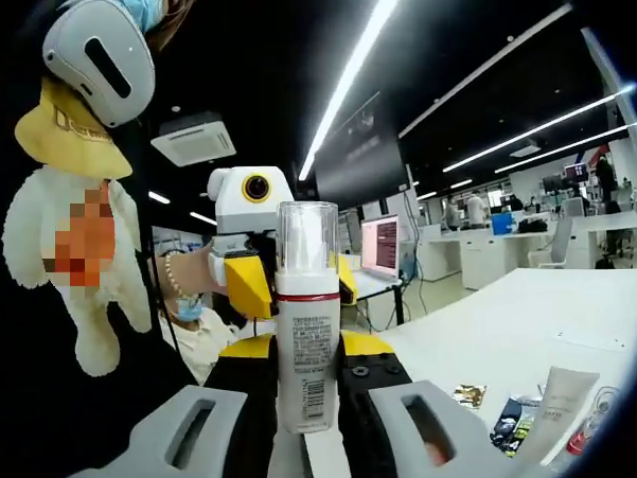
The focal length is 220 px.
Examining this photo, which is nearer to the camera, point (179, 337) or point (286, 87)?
point (179, 337)

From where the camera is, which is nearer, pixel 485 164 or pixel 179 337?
pixel 179 337

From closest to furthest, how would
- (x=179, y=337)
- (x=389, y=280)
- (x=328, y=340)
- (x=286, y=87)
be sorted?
(x=328, y=340) < (x=179, y=337) < (x=389, y=280) < (x=286, y=87)

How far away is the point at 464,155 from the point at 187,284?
231.19 inches

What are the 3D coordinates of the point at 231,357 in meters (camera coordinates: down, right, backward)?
(0.049, -0.035, -0.078)

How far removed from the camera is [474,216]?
3.969 m

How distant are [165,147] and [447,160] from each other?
580.8 cm

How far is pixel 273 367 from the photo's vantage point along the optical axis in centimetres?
8.3

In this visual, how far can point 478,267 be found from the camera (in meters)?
2.340

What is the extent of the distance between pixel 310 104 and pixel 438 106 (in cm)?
186.5

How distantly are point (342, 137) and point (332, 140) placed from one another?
0.312ft

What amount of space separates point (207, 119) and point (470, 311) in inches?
111.68

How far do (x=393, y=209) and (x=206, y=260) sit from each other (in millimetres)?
4699

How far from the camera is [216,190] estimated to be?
208mm

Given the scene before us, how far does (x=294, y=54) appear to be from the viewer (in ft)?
5.407

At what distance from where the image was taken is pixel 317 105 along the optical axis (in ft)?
8.340

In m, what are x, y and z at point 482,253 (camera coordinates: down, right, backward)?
(0.192, 2.060, -2.260)

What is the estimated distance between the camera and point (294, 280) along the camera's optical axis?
0.307 ft

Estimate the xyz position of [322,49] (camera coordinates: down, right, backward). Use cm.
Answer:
(-185.4, 6.8, -161.5)

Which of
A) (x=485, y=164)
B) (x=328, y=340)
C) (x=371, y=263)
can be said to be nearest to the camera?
(x=328, y=340)

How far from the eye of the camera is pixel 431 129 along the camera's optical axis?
3483mm

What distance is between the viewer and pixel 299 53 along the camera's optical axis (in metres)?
1.643
